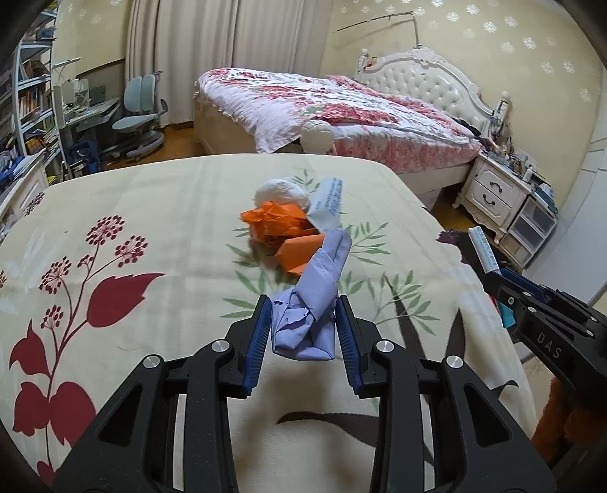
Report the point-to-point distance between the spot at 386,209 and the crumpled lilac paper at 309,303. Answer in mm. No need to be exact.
Roughly 237 millimeters
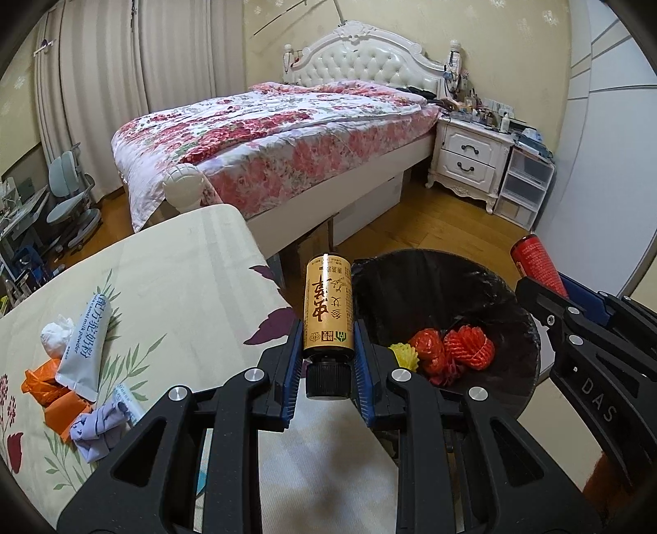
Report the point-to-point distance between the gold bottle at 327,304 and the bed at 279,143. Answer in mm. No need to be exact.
Roughly 651 millimeters
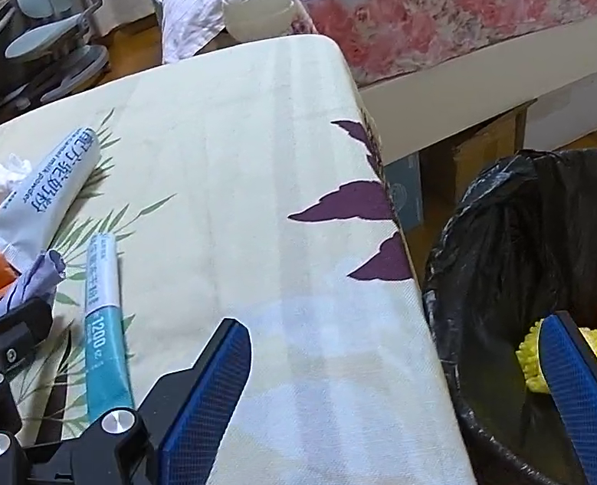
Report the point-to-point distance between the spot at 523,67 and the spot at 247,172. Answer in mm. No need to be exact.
Roughly 814 millimeters
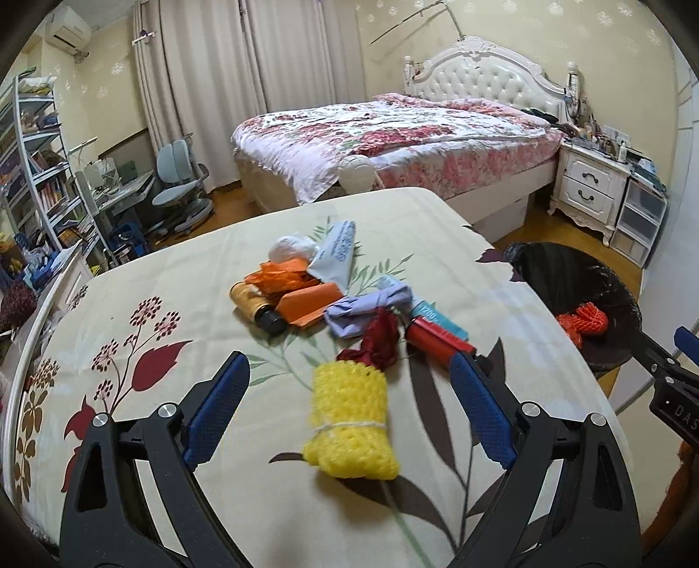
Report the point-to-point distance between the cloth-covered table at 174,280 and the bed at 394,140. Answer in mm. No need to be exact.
Roughly 696 millimeters
